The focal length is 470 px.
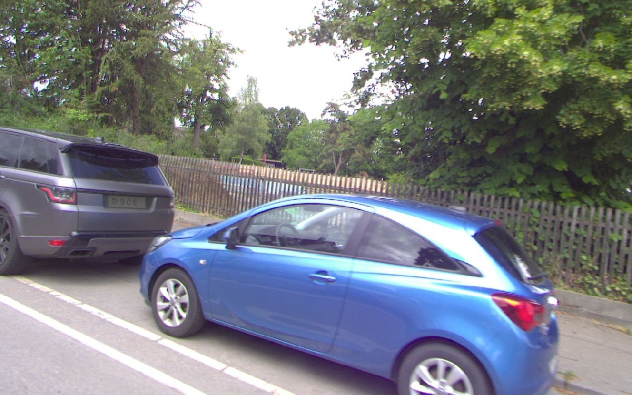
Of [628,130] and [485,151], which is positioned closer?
[628,130]

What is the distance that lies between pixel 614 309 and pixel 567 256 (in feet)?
2.86

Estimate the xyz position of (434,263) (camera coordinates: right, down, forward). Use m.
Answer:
(0.79, 0.42, 3.11)

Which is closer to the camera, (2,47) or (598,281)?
(598,281)

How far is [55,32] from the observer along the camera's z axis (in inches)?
703

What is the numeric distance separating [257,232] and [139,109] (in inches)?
736

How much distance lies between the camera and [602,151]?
626 cm

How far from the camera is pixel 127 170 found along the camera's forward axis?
6.81m

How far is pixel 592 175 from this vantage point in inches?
268

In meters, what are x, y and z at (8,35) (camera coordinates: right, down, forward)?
(-11.59, -5.87, 18.08)

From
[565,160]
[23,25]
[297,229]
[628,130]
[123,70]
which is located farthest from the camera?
[23,25]

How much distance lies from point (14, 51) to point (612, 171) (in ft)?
69.8

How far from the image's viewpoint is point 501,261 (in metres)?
3.07

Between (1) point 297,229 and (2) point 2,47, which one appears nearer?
(1) point 297,229

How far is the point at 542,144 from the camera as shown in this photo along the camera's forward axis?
23.1 ft

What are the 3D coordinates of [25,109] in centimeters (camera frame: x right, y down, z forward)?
(-1014, -297, 1678)

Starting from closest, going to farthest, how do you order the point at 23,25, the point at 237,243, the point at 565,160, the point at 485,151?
the point at 237,243
the point at 565,160
the point at 485,151
the point at 23,25

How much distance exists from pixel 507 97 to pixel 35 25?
17.8 m

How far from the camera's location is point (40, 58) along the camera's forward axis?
18.7m

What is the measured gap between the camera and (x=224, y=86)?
55428 mm

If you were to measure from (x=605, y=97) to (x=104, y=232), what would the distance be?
635 cm

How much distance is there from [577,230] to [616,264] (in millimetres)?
632

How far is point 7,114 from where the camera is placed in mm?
17104
